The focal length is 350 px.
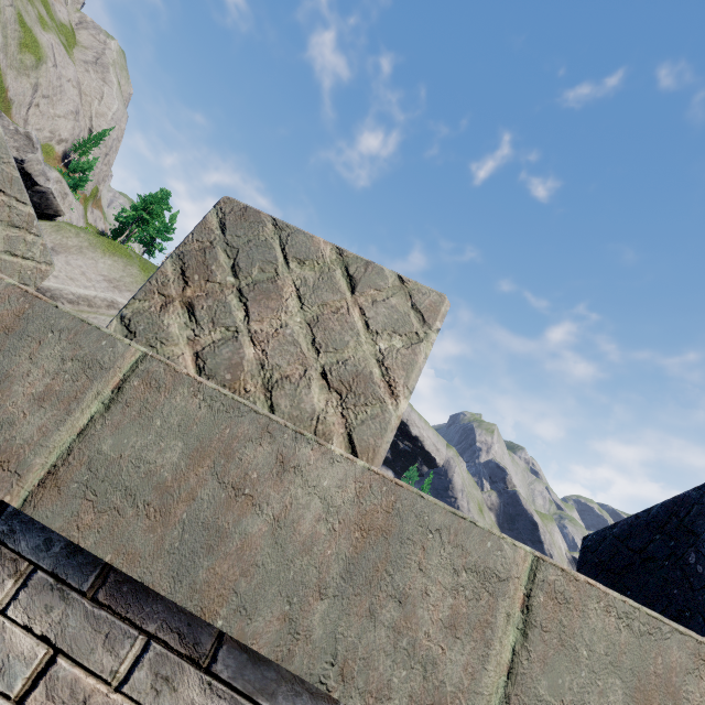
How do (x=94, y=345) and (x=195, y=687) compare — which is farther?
(x=94, y=345)

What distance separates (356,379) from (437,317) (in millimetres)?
520

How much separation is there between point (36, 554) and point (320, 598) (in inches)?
31.8

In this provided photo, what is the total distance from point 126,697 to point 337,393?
3.49 feet

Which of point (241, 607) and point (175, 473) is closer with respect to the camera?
point (241, 607)

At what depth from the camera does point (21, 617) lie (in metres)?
0.93

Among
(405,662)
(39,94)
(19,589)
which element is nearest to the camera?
(405,662)

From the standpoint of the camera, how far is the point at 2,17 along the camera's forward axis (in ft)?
143

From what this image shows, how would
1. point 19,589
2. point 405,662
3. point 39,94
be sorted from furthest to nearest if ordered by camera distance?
1. point 39,94
2. point 19,589
3. point 405,662

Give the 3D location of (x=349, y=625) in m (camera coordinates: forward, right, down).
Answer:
(0.92, -0.01, 0.71)

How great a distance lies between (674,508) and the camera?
6.46 ft

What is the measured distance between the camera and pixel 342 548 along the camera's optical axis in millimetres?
982

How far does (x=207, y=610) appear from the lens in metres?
0.90

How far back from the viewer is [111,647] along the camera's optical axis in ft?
3.02

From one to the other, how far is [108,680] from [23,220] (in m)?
3.05

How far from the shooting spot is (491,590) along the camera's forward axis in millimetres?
974

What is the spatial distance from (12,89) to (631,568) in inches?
2801

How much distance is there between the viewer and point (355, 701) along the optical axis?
0.86 meters

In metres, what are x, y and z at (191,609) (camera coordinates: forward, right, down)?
(0.90, -0.41, 0.66)

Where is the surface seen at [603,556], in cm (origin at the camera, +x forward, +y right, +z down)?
(227, 161, 132)

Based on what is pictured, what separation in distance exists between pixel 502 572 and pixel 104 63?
9783 centimetres

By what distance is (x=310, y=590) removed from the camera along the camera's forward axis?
0.94 m

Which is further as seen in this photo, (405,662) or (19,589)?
(19,589)
